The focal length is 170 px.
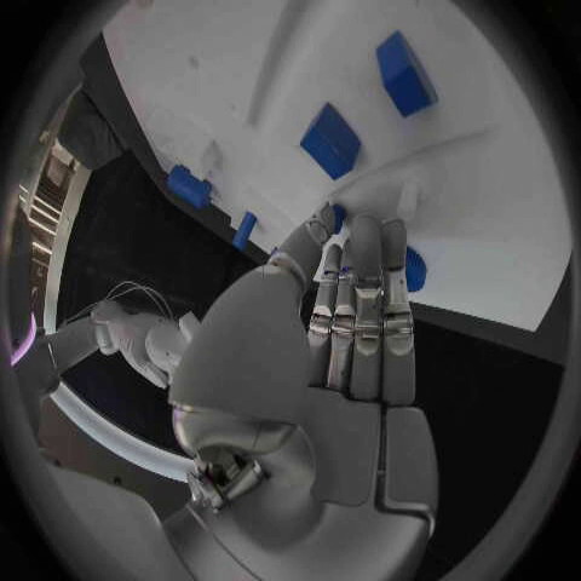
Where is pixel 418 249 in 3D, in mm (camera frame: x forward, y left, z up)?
(104, -98, 25)

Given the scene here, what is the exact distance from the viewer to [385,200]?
0.287ft

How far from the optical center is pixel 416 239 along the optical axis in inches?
3.78

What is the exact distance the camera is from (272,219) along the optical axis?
7.22 inches

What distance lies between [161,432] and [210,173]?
6.311 feet

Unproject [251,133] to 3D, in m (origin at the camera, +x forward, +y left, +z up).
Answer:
(0.092, 0.028, 0.086)

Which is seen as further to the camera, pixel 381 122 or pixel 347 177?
pixel 347 177

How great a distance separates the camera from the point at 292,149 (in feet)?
0.292

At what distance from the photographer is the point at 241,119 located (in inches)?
3.00

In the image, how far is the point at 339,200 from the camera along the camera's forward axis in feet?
0.367

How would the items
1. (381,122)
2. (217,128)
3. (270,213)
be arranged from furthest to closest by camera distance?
(270,213)
(217,128)
(381,122)

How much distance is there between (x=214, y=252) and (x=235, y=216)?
86.7 cm

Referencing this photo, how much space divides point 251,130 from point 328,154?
0.224 ft

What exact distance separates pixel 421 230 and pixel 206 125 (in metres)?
0.173

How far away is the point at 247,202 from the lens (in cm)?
17.4

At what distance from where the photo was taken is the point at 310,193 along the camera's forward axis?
0.397ft

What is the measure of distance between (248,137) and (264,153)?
0.049ft

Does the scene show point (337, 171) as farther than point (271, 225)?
No

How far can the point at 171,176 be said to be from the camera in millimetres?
170

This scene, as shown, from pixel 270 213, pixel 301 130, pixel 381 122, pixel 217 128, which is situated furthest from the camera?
pixel 270 213

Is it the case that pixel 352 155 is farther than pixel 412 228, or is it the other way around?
pixel 412 228

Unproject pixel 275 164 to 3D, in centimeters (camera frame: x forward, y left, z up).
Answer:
(11.0, 1.2, 7.6)
